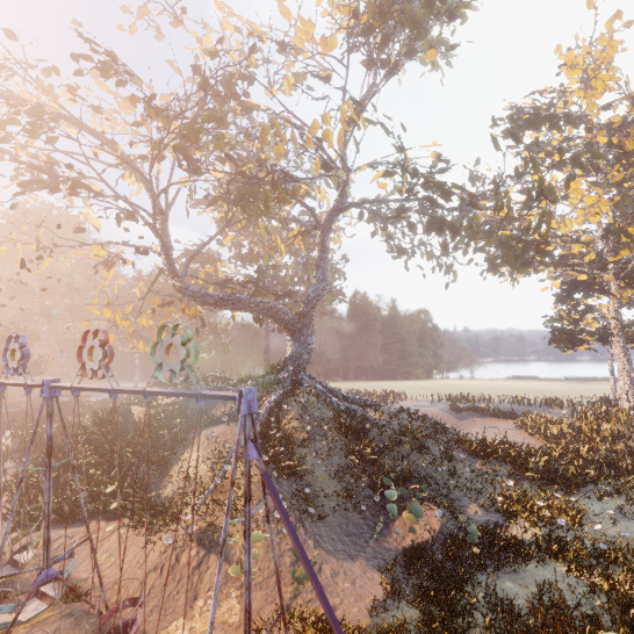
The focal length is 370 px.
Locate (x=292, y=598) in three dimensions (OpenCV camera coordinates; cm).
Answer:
(-75, 838, 1064)

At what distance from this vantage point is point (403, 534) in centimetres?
1382

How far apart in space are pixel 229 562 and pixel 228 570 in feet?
0.80

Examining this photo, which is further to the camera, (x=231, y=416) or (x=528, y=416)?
(x=528, y=416)

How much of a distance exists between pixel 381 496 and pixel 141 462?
35.2 ft

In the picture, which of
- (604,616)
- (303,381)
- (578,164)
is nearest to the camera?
(604,616)

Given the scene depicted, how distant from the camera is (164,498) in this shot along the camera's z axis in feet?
46.9

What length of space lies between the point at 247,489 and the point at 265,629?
534 cm

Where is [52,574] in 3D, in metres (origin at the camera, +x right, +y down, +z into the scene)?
(-6.31, 6.16, 8.56)

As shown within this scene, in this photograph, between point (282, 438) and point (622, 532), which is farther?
point (282, 438)

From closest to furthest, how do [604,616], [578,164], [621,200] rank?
[604,616] < [621,200] < [578,164]

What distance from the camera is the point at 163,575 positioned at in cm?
1133

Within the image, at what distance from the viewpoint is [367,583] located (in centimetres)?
1137

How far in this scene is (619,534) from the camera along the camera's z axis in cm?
1214

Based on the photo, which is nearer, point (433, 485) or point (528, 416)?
point (433, 485)

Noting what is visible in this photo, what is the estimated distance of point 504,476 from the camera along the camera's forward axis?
654 inches

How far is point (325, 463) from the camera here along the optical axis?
53.9ft

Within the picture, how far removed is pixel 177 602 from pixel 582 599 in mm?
11331

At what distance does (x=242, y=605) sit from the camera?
34.1ft

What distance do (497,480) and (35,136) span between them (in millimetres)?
24042

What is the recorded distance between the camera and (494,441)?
61.5 ft

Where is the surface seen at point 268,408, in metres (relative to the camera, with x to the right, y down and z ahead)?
(-2.54, 4.83, 19.22)

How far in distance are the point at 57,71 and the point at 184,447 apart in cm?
1769
